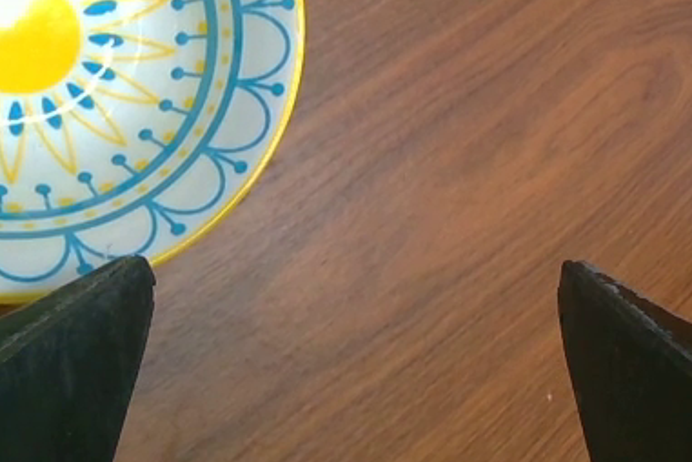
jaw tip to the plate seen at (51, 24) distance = 11 cm
